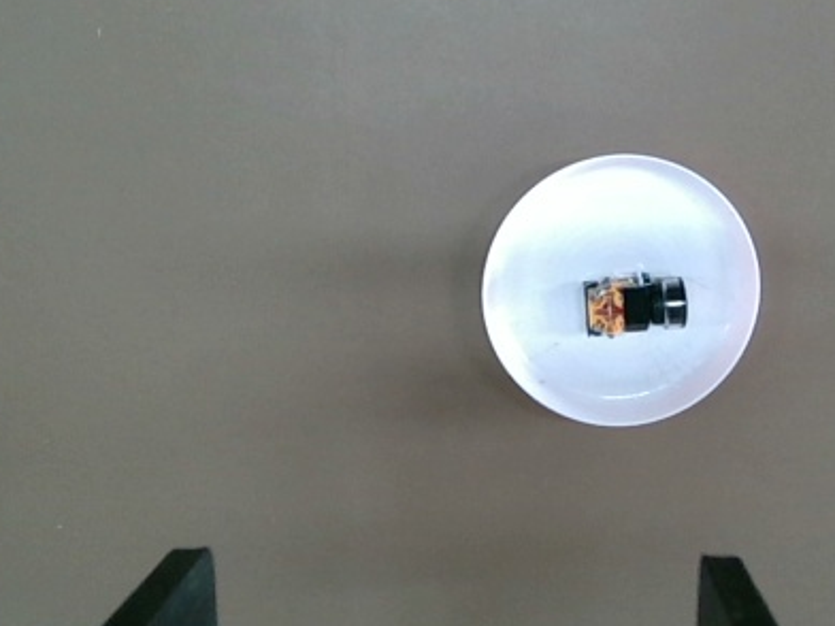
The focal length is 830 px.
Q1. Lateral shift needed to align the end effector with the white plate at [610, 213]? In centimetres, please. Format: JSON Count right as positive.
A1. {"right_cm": 7.6}

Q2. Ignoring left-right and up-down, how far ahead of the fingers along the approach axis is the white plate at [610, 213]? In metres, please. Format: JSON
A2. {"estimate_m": 0.400}

